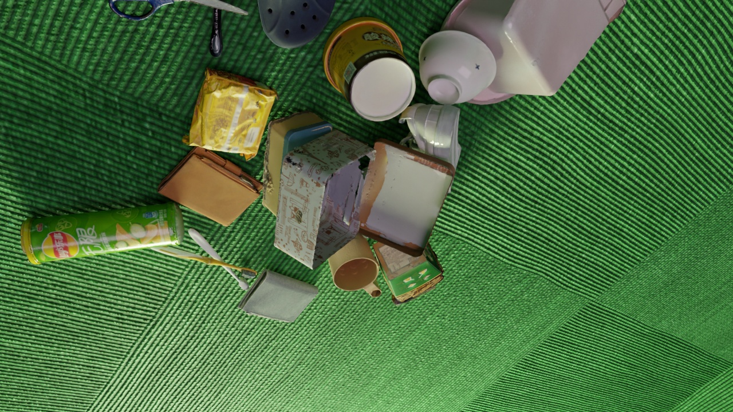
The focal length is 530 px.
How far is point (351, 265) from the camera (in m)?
0.93
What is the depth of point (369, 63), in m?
0.68
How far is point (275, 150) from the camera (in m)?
0.79
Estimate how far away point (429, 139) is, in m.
0.80
